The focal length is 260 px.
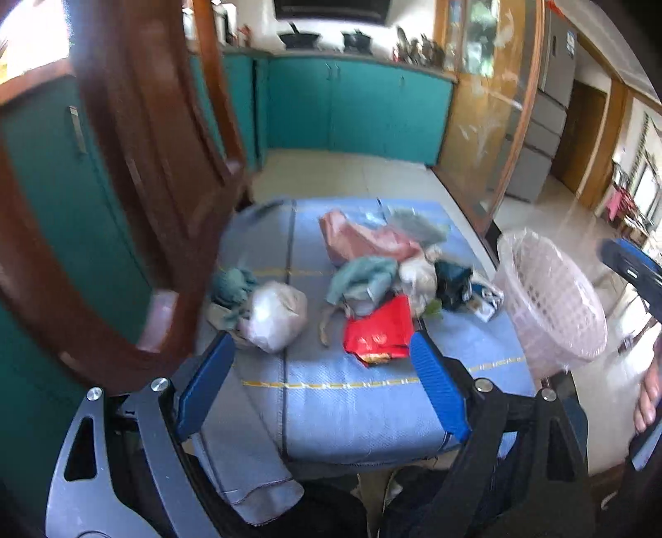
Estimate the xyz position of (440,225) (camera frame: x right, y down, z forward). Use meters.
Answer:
(0.133, -0.045, 0.262)

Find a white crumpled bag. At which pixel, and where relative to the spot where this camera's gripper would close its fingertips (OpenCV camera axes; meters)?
(273, 315), offset (-0.039, 0.006, 0.076)

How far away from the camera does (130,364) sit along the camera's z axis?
0.380ft

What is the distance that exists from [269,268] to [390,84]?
1625 millimetres

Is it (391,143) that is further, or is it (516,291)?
(391,143)

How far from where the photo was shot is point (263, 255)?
356mm

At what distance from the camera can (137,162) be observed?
0.134 meters

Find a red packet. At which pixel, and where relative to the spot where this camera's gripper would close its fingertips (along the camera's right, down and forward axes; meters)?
(379, 331), offset (0.051, 0.023, 0.085)

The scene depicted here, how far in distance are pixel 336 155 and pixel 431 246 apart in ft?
5.362

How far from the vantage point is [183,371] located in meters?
0.075

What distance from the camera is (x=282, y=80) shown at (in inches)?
51.98

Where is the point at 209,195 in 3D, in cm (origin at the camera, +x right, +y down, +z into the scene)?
(-12.9, -8.0, 26.4)

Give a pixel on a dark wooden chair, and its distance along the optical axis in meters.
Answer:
[137,186], 0.137 meters

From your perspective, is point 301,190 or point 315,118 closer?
point 301,190

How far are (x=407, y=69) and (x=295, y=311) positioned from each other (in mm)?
1757

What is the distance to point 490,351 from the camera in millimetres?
245

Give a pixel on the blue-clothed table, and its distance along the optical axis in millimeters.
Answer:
[352,397], 218 millimeters

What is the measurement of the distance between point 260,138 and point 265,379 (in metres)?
1.457

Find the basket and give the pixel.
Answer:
(550, 298)

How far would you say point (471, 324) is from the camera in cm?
27.6

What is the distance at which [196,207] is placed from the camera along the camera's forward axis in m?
0.233

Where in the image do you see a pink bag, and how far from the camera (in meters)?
(360,240), 0.271 meters

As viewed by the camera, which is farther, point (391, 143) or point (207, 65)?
point (391, 143)
